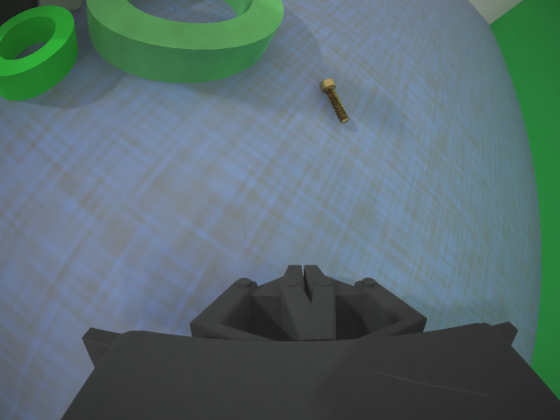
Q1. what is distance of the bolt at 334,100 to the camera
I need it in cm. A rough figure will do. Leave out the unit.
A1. 16

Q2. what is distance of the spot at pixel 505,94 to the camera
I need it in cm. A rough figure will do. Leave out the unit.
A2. 42

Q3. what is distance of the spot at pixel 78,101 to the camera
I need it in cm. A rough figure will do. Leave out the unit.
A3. 10

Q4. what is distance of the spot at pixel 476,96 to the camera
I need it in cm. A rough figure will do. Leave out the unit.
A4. 30

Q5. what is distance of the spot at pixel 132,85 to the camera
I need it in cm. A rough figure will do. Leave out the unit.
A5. 12

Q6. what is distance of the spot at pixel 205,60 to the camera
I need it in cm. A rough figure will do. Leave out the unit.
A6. 12

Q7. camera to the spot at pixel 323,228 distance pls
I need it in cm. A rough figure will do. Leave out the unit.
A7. 14

